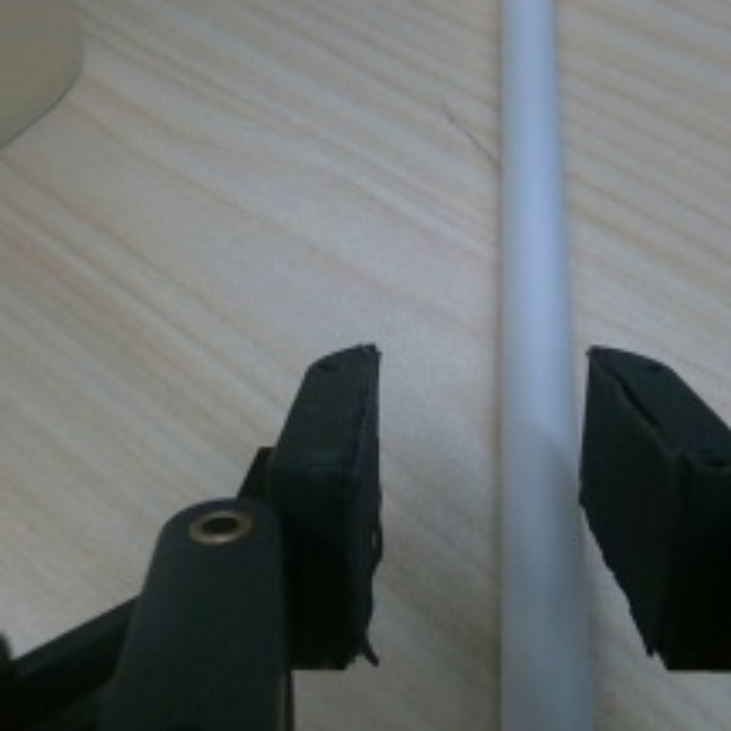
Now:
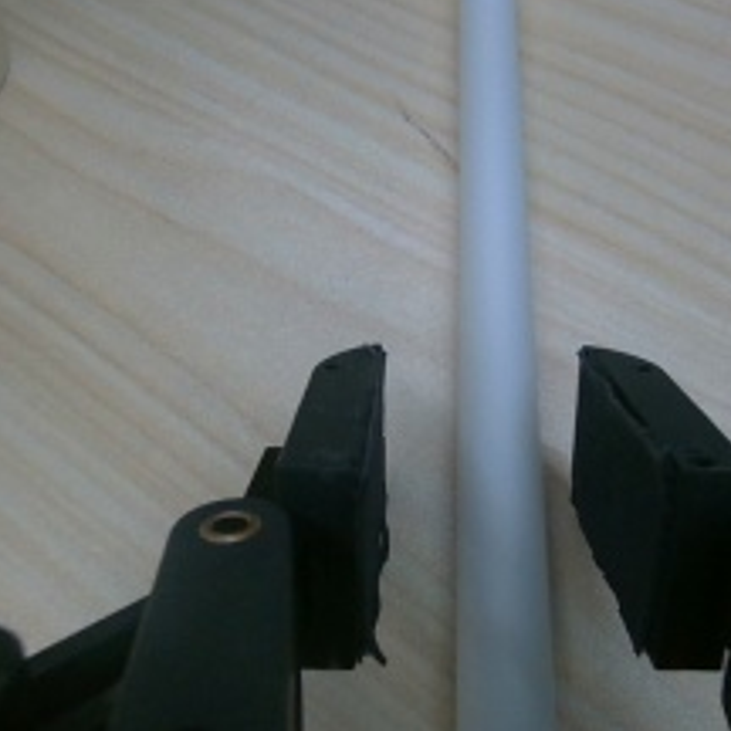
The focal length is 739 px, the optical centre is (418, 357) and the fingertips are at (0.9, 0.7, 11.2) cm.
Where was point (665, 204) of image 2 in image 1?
[688, 207]
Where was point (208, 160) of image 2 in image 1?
[268, 152]
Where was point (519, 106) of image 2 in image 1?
[557, 112]
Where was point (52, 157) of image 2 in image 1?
[124, 143]
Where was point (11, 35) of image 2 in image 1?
[85, 31]
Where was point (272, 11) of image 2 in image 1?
[326, 17]
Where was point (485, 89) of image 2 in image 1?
[526, 96]
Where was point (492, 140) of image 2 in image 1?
[532, 142]
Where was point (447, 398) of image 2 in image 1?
[490, 379]
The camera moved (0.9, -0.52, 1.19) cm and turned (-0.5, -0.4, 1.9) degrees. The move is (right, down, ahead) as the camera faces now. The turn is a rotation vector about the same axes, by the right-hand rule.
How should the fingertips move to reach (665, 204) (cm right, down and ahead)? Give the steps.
Same point in image 1: (688, 207)
Lens distortion: small
Corrected for the turn = (688, 207) rotated by (0.5, 0.4, -1.9) degrees = (689, 191)
Parallax in x = 689 - 665 = 24 px
Pixels from centre = 689 - 418 = 271 px
Depth = (focal length * move right - pixels from centre * move ahead) / parallax = (739 * 0.9 - 271 * 1.19) / 24 = (665.1 - 322.49) / 24 = 342.61 / 24 = 14.3 cm
Right of the camera = (x - centre x) * depth / focal length = (665 - 418) * 14.3 / 739 = 4.8 cm
Down from the camera = (y - centre y) * depth / focal length = (204 - 357) * 14.3 / 739 = -3.0 cm
Offset = (right, down, depth) - fingertips = (4.8, -3.0, 14.3) - (0.9, 0.7, 11.2) = (3.9, -3.7, 3.1) cm
Between the fingers? no
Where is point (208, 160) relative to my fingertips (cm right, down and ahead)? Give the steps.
Same point in image 1: (268, 152)
Lens distortion: small
Corrected for the turn = (268, 152) rotated by (0.5, 0.4, -1.9) degrees = (266, 150)
Parallax in x = 266 - 208 = 58 px
Pixels from centre = 266 - 418 = -152 px
Depth = (focal length * move right - pixels from centre * move ahead) / parallax = (739 * 0.9 - (-152) * 1.19) / 58 = (665.1 - (-180.88)) / 58 = 845.98 / 58 = 14.6 cm
Right of the camera = (x - centre x) * depth / focal length = (208 - 418) * 14.6 / 739 = -4.1 cm
Down from the camera = (y - centre y) * depth / focal length = (160 - 357) * 14.6 / 739 = -3.9 cm
Offset = (right, down, depth) - fingertips = (-4.1, -3.9, 14.6) - (0.9, 0.7, 11.2) = (-5.0, -4.6, 3.4) cm
Between the fingers? no
